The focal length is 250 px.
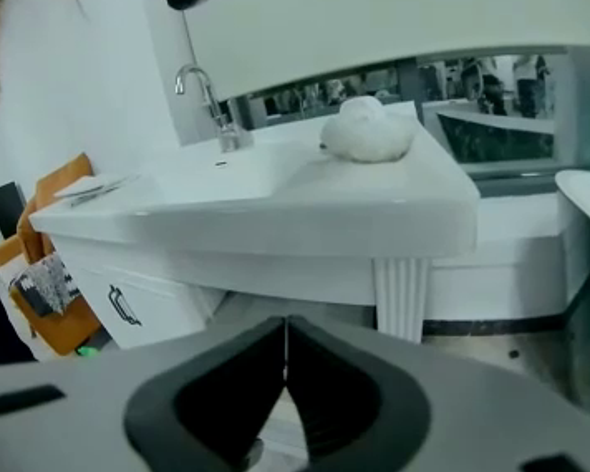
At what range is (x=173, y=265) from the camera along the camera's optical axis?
353 mm

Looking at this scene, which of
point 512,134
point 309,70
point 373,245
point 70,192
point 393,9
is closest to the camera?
point 373,245

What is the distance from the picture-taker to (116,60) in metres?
0.697

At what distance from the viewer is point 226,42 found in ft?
2.341

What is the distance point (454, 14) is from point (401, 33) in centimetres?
17.0

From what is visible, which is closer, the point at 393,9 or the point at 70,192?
the point at 393,9

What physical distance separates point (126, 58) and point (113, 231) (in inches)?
33.23

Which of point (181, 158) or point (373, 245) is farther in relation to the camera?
point (181, 158)

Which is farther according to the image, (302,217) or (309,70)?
(309,70)

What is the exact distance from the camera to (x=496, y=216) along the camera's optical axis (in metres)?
0.691

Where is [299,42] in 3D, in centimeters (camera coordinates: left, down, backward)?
(-1.7, -61.6, -64.9)

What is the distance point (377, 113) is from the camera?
318 millimetres

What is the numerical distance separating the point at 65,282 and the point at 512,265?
63.99 inches

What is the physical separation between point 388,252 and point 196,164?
2.175 feet

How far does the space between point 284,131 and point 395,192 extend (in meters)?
0.555

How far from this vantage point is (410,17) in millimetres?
509

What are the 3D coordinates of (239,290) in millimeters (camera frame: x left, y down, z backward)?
(72, 72, -325)

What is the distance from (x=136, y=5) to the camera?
21.67 inches

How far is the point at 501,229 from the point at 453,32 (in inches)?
23.54

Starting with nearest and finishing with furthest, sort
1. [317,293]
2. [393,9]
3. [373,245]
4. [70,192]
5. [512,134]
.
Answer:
[373,245] → [317,293] → [393,9] → [70,192] → [512,134]

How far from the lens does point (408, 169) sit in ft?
0.892

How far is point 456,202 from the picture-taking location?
0.144m

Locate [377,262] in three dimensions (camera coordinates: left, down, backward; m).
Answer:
(-0.076, 0.026, -0.230)
